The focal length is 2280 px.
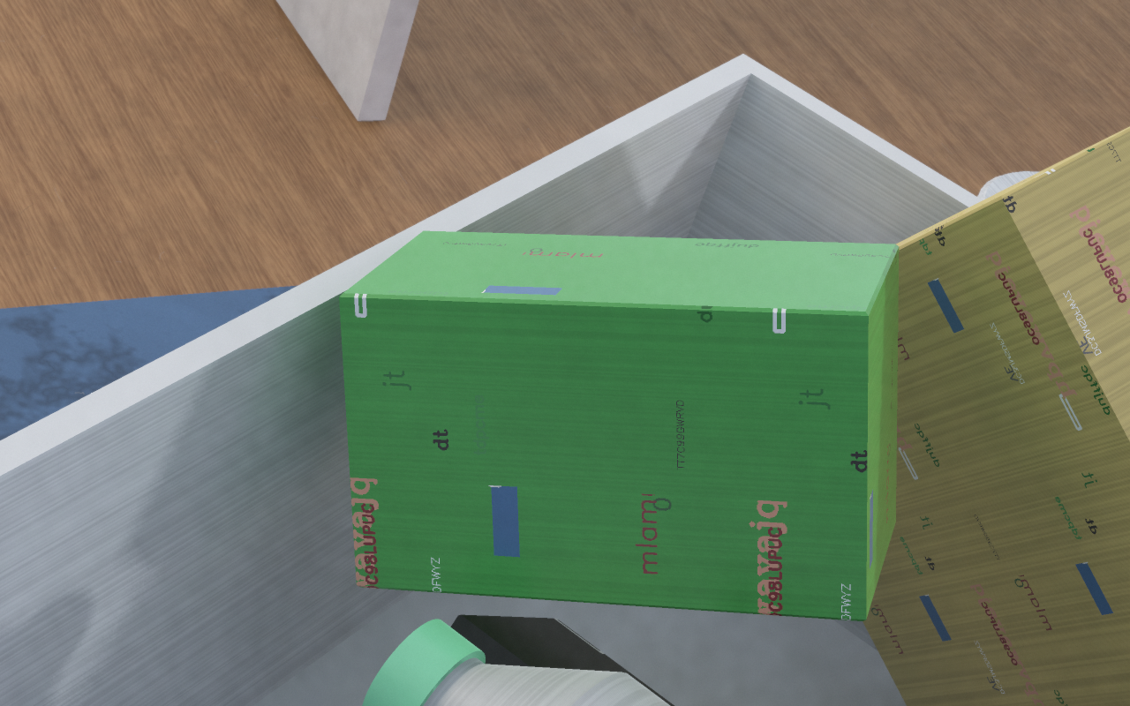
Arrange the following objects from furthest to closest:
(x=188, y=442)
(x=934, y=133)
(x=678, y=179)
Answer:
1. (x=934, y=133)
2. (x=678, y=179)
3. (x=188, y=442)

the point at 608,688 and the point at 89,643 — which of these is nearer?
the point at 608,688

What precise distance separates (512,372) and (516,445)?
1.8 centimetres

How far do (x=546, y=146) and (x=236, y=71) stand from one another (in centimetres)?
31.4

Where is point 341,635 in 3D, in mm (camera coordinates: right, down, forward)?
(-70, 89, 715)

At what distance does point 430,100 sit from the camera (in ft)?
7.480

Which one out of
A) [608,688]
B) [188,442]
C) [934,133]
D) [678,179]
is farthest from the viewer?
[934,133]

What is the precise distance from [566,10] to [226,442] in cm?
197.9

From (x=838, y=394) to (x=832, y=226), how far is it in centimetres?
21.8

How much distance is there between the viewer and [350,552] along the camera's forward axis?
2.235 ft

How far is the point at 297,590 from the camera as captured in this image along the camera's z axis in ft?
2.182

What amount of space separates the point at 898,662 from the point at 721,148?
0.178 meters

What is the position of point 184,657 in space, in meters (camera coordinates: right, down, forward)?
(-0.104, 0.084, 0.626)

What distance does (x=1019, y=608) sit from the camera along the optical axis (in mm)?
617

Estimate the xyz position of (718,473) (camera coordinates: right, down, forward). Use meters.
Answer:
(0.036, 0.028, 0.536)

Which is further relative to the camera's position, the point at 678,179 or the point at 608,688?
the point at 678,179

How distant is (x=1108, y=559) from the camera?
57.2 cm

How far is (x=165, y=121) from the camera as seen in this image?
83.36 inches

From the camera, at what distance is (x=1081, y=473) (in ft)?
1.855

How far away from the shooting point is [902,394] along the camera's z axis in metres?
0.620

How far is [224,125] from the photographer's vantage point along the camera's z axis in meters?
2.140

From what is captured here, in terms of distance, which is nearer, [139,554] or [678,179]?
[139,554]

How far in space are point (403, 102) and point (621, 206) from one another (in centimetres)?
158.2
